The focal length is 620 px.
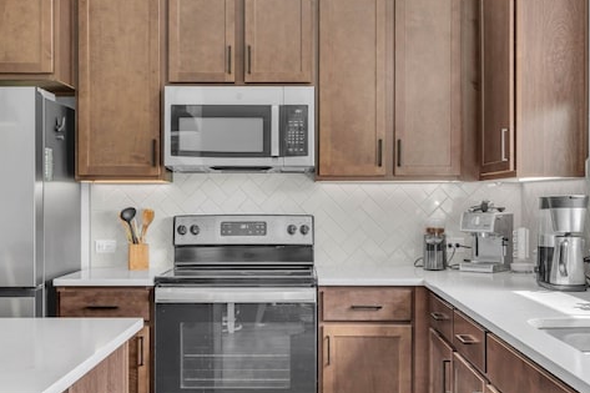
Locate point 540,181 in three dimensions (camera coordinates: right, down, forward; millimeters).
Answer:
(1259, -77, 3138)

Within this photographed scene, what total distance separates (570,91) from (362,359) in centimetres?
154

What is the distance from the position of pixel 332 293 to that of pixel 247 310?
408 millimetres

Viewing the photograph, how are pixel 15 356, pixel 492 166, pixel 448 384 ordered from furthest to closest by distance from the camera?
1. pixel 492 166
2. pixel 448 384
3. pixel 15 356

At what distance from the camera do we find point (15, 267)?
2.88 metres

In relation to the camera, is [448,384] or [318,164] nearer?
[448,384]

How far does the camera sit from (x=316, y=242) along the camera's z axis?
3.53 m

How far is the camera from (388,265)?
351cm

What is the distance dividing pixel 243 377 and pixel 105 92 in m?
1.59

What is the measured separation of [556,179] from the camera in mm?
2839

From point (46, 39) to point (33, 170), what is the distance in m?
0.67

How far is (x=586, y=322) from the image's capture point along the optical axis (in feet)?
6.18

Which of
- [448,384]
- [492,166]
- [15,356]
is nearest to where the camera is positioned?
[15,356]

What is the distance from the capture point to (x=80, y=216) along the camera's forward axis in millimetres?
3489

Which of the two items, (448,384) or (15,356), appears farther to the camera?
(448,384)

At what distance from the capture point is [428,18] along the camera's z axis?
320 centimetres

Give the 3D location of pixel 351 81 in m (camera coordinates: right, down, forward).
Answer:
(0.29, -0.59, 3.20)

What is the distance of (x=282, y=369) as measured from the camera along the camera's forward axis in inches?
114

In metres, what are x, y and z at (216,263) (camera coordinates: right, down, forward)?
(-0.43, 0.37, 3.42)

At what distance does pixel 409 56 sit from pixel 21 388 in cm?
255

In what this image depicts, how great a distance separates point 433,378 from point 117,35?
7.57 ft

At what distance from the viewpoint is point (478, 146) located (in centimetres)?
319
